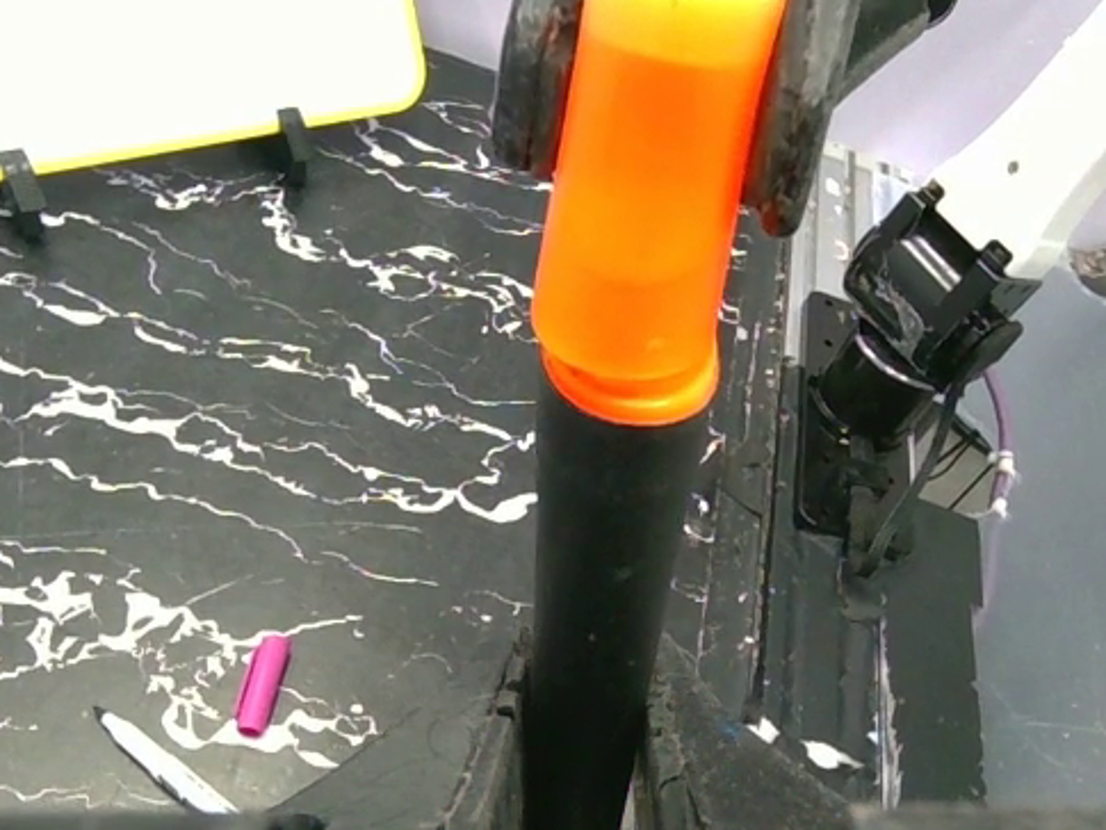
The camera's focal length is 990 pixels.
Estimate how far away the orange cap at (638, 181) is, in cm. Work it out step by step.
Real size: about 1.4 cm
Opposite edges: (557, 167), (737, 199)
Size in the image = sqrt((737 - 557)^2 + (199 - 167)^2) = 183 px
Depth = focal length * real size / size in the image = 990 * 1.4 / 183 = 7.6 cm
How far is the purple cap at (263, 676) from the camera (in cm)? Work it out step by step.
Real size: about 4.2 cm
Opposite edges: (246, 735), (277, 635)
Size in the image = sqrt((277 - 246)^2 + (735 - 635)^2) = 105 px
Depth = focal length * real size / size in the image = 990 * 4.2 / 105 = 39.6 cm
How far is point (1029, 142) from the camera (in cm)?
44.9
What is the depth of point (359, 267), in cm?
55.8
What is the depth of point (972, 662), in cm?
51.9
